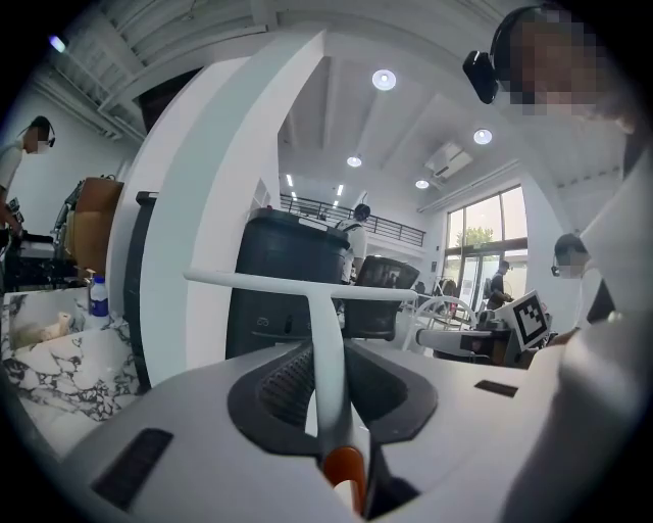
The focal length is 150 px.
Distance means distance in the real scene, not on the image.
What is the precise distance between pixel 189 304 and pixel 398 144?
19.924 feet

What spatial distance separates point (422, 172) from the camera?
4732mm

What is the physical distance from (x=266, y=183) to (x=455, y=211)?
21.113 feet

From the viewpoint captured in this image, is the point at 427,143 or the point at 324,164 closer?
the point at 427,143

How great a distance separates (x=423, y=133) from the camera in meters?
3.323

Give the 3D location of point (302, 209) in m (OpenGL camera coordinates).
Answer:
(-0.931, 2.080, -5.829)

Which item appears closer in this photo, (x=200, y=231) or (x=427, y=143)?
(x=200, y=231)

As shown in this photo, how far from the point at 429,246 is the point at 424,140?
12.909 ft

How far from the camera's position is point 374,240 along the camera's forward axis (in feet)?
19.002

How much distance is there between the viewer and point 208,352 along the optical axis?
0.395m

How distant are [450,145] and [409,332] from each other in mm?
5572

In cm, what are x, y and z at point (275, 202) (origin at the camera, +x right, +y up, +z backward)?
(-109.0, 130.6, -313.4)

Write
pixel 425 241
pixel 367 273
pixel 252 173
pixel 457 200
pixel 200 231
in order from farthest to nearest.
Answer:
pixel 425 241, pixel 457 200, pixel 367 273, pixel 252 173, pixel 200 231

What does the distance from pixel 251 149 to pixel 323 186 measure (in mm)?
6009

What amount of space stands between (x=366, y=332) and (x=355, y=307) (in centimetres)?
20.3

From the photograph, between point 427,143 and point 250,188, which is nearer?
point 250,188

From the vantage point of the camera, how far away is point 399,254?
594.0 cm

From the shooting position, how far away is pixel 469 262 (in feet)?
13.061

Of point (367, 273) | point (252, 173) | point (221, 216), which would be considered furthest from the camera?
point (367, 273)

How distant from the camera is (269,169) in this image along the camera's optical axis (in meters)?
2.315

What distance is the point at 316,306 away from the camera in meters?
0.114

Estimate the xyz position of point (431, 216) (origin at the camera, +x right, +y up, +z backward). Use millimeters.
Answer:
(4500, 2011, -5725)

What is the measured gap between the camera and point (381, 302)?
1085mm
